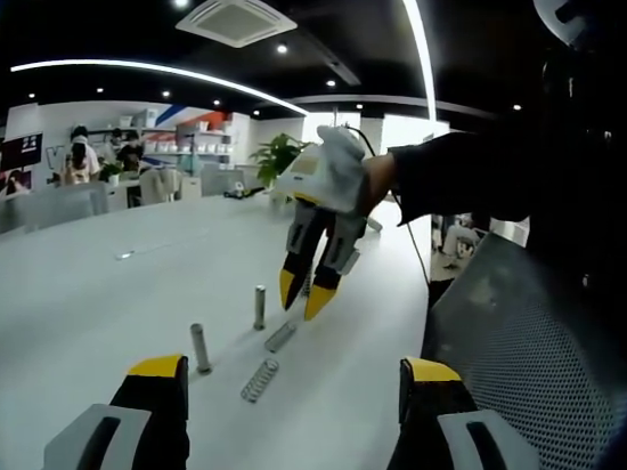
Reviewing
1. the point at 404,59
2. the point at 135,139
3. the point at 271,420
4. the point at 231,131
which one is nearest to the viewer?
the point at 271,420

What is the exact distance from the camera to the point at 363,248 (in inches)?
25.97

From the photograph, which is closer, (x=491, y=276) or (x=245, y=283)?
(x=491, y=276)

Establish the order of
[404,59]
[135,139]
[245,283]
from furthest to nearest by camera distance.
[135,139]
[404,59]
[245,283]

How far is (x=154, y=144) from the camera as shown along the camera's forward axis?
3.782m

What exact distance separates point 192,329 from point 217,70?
496.9cm

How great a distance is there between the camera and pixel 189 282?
36.7cm

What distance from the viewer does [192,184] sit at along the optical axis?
9.239ft

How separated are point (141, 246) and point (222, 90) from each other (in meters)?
5.558

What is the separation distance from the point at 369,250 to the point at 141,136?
4.922 m

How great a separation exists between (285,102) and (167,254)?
5.756 metres

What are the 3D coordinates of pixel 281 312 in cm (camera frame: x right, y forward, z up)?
(-4.5, 32.7, -10.8)

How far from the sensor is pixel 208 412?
15.2 centimetres

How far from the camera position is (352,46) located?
2868 mm

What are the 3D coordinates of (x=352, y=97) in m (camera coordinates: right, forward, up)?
(0.879, 4.582, 2.979)

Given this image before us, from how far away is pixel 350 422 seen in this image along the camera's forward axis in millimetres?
163

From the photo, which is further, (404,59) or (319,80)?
(319,80)

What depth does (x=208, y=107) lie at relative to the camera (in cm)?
471.8

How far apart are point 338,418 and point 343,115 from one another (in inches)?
232.61

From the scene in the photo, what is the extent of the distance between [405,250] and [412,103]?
4.743 metres

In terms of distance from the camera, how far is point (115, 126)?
304.0 cm

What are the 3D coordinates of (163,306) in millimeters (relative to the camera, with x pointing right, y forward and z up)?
(-215, 288, -100)

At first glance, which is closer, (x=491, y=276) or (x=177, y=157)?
(x=491, y=276)
